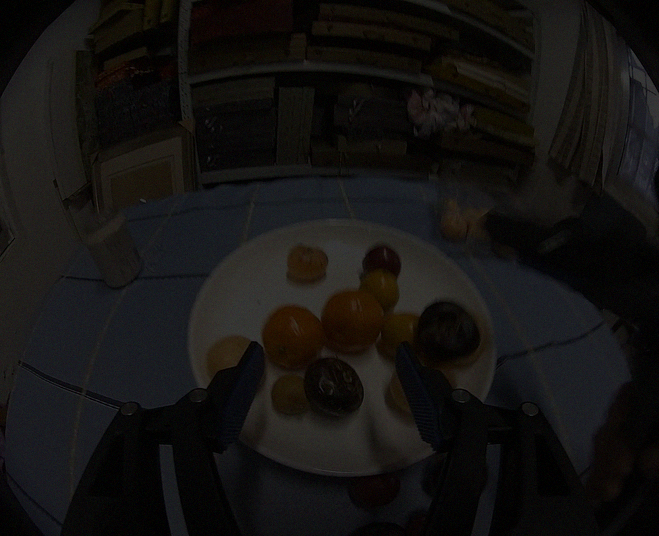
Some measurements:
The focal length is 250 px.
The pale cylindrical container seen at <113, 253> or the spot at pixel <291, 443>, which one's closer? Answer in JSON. {"value": "spot at pixel <291, 443>"}
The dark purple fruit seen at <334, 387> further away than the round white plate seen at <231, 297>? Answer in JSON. {"value": false}
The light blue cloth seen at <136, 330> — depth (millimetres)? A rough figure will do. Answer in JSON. {"value_mm": 204}
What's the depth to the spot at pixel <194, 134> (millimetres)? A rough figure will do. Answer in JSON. {"value_mm": 909}
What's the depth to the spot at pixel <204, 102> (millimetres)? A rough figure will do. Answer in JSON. {"value_mm": 845}
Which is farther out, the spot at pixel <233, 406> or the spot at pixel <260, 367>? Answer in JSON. {"value": "spot at pixel <260, 367>"}
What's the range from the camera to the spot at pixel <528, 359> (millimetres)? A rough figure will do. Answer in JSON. {"value_mm": 199}
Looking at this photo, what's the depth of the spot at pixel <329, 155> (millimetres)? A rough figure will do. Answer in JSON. {"value_mm": 1116}
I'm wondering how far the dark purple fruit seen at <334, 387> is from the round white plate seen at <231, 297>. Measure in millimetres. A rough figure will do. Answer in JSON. {"value_mm": 130}
